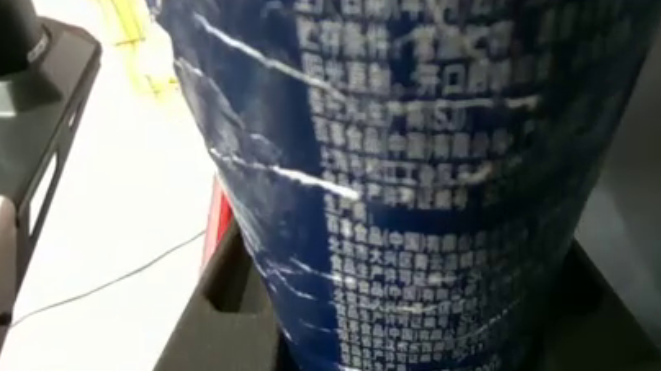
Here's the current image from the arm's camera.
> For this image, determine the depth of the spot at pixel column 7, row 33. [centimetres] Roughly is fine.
43
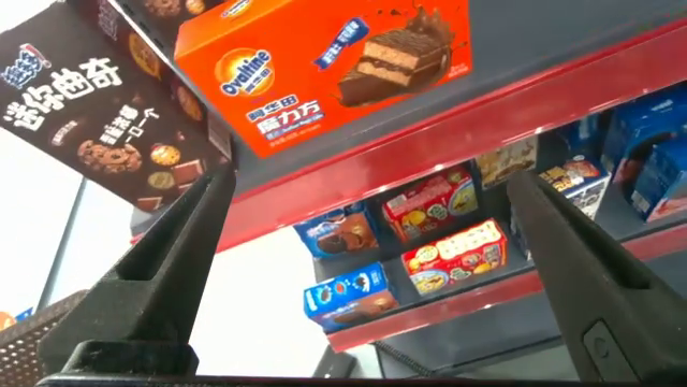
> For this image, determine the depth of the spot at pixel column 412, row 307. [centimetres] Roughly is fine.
56
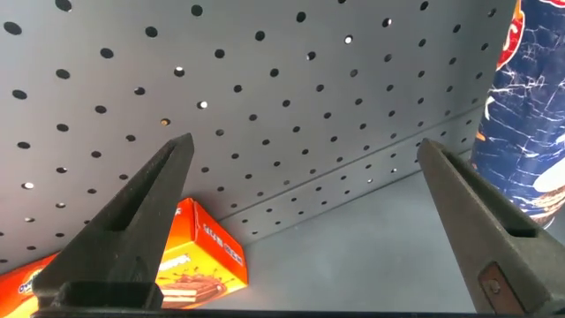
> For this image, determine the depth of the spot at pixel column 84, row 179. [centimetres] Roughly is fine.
18
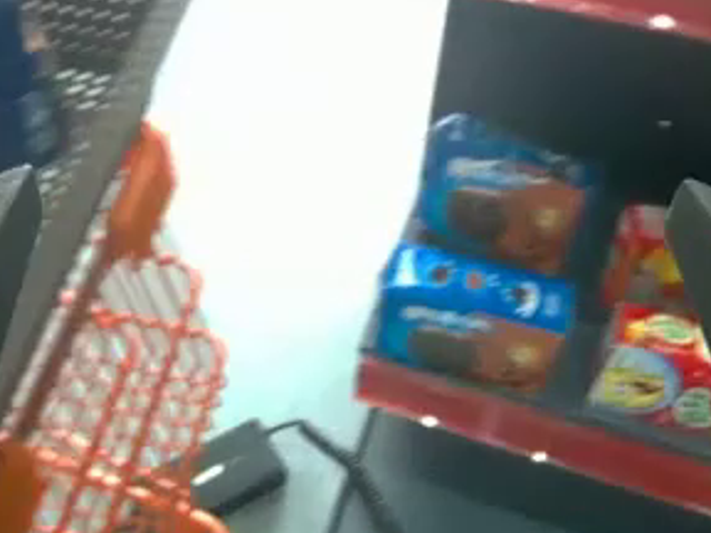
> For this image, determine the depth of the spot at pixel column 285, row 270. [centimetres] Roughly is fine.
119
